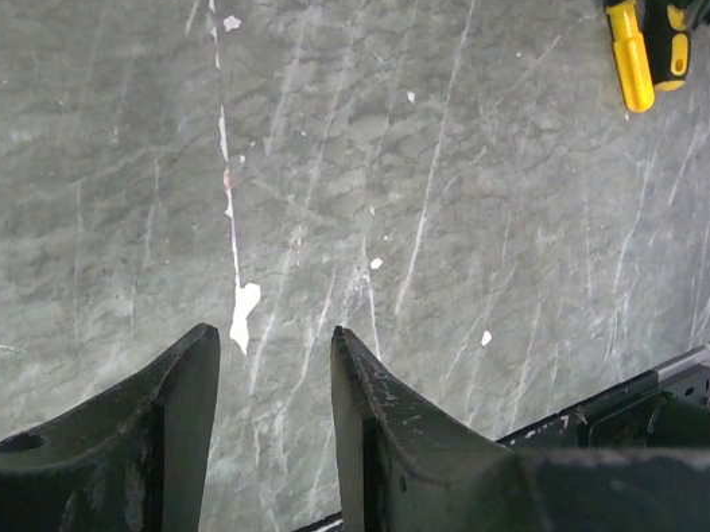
pixel (425,232) range from camera: 34.2 cm
Euclidean distance pixel (115,120) to pixel (395,251): 16.5 cm
pixel (596,129) distance from lens: 44.0 cm
